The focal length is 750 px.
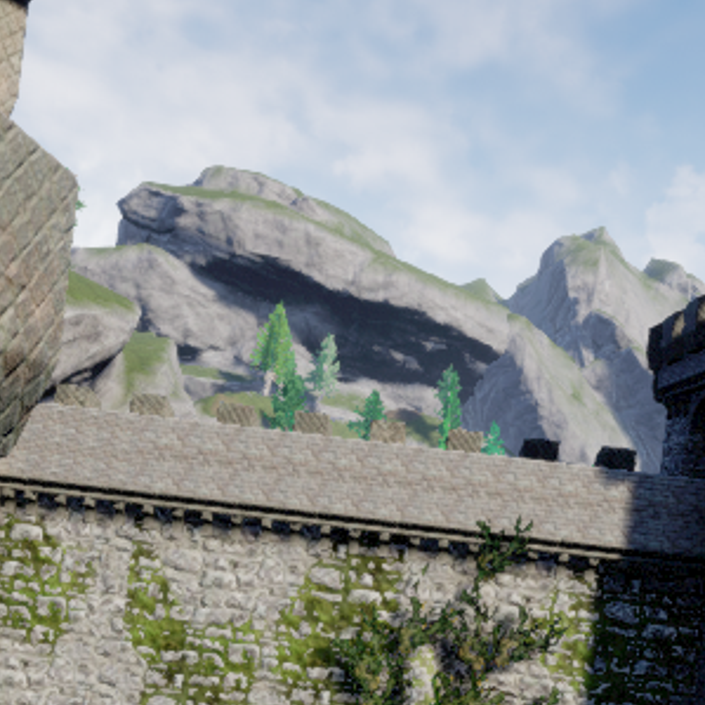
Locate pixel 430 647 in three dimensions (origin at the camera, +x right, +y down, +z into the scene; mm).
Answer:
(2640, 10030, 24023)

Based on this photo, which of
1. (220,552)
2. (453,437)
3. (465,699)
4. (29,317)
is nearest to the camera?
(29,317)

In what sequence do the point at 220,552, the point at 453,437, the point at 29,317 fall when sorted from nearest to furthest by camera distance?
the point at 29,317, the point at 220,552, the point at 453,437

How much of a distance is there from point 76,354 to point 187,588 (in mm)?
47662

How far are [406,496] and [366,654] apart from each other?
214 inches

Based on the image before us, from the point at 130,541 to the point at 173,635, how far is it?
3.52 m

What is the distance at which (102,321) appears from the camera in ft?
235

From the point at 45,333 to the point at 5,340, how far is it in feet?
1.40

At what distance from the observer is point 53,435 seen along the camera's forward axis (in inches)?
1025

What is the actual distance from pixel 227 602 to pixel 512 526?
9.97 meters

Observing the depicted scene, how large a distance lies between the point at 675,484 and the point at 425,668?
1030cm

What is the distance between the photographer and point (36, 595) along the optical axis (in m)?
25.6

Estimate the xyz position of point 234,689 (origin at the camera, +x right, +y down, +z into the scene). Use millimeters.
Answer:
(-3983, 11536, 24425)

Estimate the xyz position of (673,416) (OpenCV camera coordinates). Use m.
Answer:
(13.04, 2.72, 29.57)

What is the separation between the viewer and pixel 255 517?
2497 centimetres

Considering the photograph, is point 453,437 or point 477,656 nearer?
point 477,656

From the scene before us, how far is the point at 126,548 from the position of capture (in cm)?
2563

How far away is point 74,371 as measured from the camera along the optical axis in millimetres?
69045

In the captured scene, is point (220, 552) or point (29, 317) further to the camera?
point (220, 552)

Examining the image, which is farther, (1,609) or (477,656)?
(1,609)

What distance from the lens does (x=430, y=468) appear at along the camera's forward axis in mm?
24596

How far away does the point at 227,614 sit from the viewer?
24889 mm

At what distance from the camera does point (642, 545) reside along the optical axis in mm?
23463
